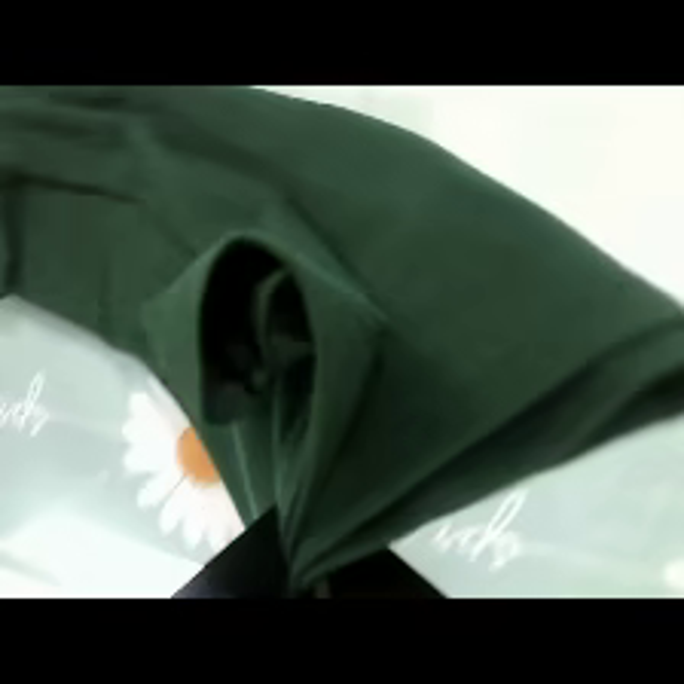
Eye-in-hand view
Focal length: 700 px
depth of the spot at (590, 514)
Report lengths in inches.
About 14.0in
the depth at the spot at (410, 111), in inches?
About 14.2in
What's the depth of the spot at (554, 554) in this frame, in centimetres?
About 36.7cm
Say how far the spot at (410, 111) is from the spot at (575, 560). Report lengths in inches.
About 9.7in
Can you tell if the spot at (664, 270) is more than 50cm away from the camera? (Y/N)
N
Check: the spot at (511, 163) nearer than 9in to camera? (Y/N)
N
